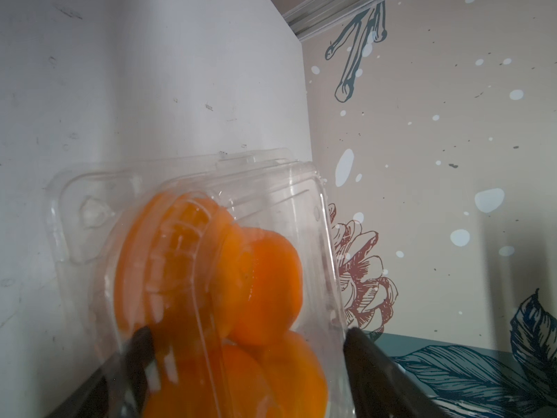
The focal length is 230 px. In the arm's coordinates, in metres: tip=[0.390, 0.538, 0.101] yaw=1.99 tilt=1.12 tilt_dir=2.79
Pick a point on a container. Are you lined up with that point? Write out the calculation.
Container: pixel (86, 231)
Spot straight below the gripper: (135, 314)
Offset right in the image ≈ -0.033 m
Offset up in the image ≈ 0.043 m
Image right, in the arm's axes = (cos(yaw), sin(yaw)) = (cos(1.99), sin(1.99)) = (-0.407, 0.913)
Image up, in the arm's axes = (-sin(yaw), cos(yaw)) = (-0.913, -0.407)
Move = offset right × image right + offset up × image up = -0.033 × (-0.407, 0.913) + 0.043 × (-0.913, -0.407) = (-0.026, -0.048) m
Goal = tip + move = (0.390, 0.538) + (-0.026, -0.048) = (0.364, 0.490) m
Length of the move = √((-0.026)² + (-0.048)²) = 0.055 m
Lined up (within 0.02 m)? 0.055 ≥ 0.02, so no
